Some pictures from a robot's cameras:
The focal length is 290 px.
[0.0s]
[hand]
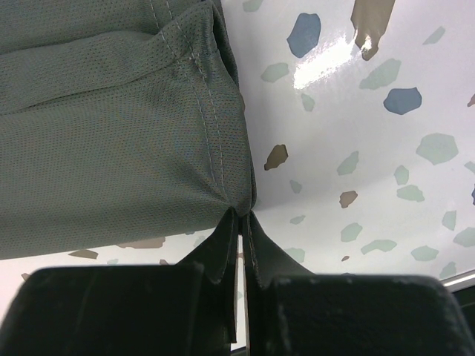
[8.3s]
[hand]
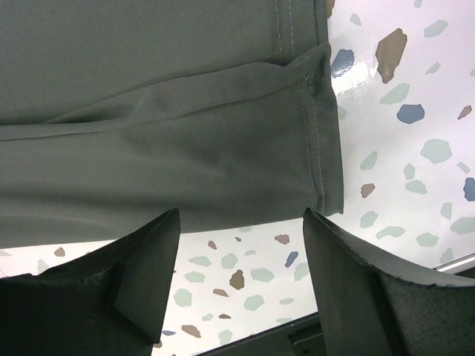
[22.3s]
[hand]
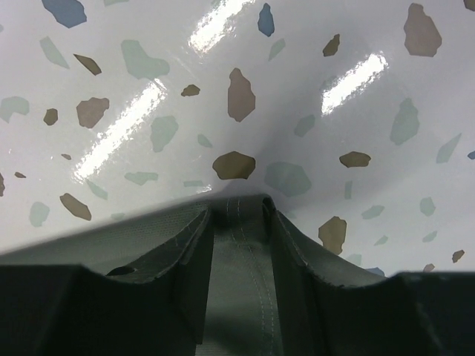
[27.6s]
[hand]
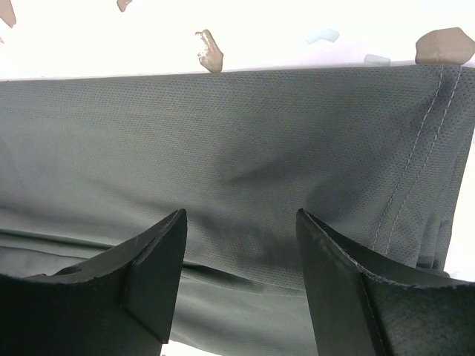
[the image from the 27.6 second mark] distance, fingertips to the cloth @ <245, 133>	4.3 centimeters
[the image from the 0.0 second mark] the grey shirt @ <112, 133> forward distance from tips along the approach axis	2.1 centimeters
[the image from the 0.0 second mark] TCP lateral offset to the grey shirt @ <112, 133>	5.9 centimeters to the left
